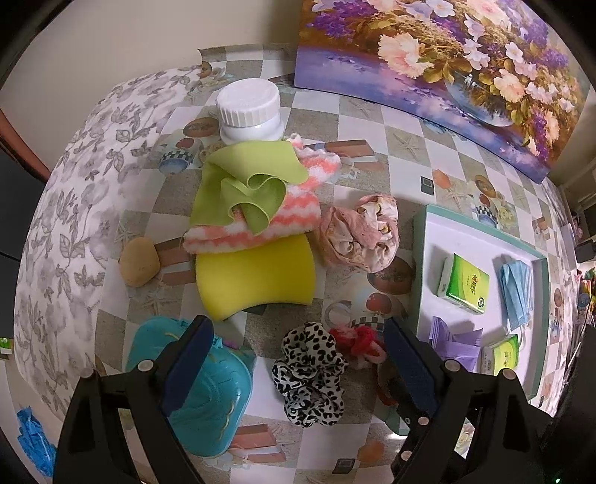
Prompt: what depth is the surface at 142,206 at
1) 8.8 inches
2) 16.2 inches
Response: 1) 8.8 inches

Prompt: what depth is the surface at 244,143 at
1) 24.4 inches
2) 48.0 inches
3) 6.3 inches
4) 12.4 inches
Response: 3) 6.3 inches

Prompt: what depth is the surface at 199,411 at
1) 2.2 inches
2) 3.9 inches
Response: 2) 3.9 inches

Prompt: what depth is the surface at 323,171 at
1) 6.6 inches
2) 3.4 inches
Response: 1) 6.6 inches

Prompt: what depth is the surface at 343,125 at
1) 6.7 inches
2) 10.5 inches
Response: 2) 10.5 inches

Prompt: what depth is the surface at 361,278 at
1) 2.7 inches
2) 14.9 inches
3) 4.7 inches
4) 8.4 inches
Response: 4) 8.4 inches

